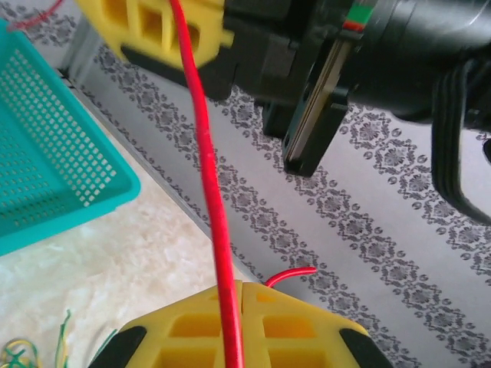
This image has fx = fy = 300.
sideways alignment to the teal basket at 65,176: 264 millimeters left
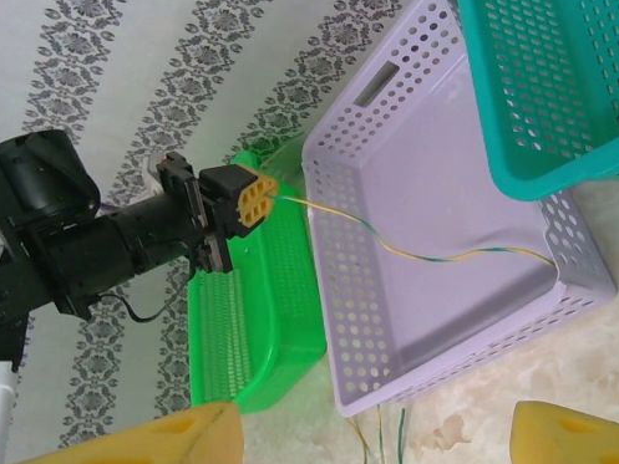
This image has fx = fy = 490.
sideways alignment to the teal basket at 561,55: 152 millimeters right
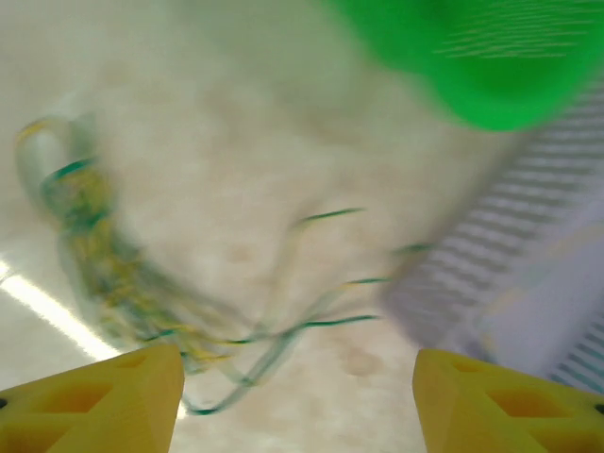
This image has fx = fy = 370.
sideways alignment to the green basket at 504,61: 109 millimeters right
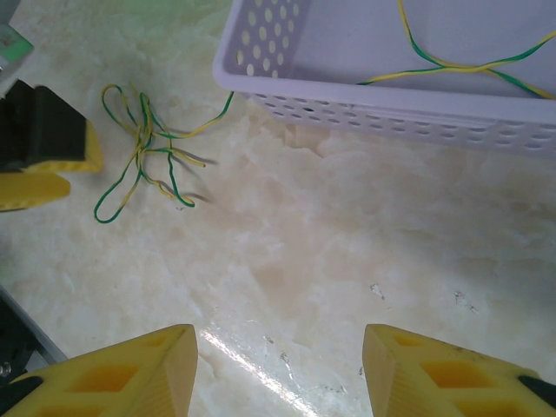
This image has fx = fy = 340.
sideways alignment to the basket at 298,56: 17 millimeters right
